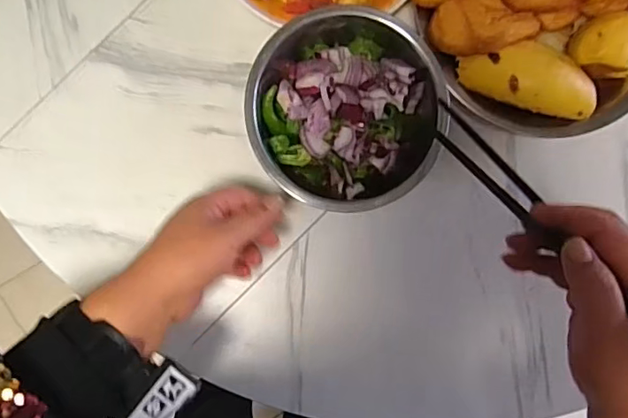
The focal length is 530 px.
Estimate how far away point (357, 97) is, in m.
0.434
